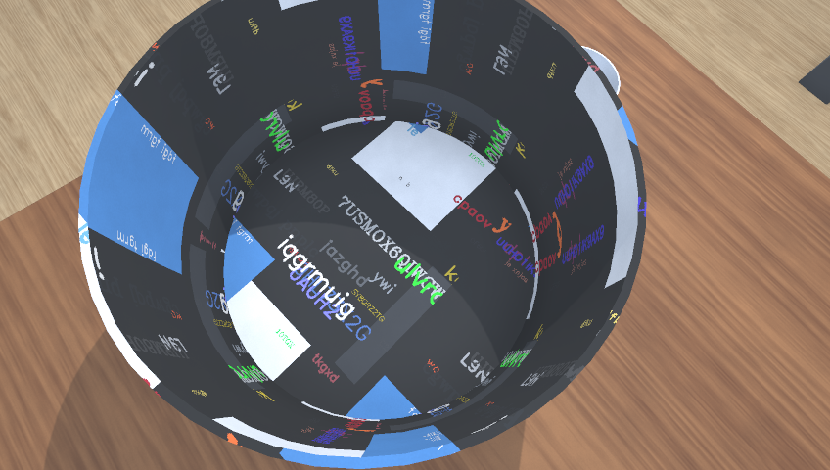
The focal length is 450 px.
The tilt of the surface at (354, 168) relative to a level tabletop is 0 deg.
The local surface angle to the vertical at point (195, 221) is 4 deg.
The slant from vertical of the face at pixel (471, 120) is 5 deg.
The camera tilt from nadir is 20 deg.
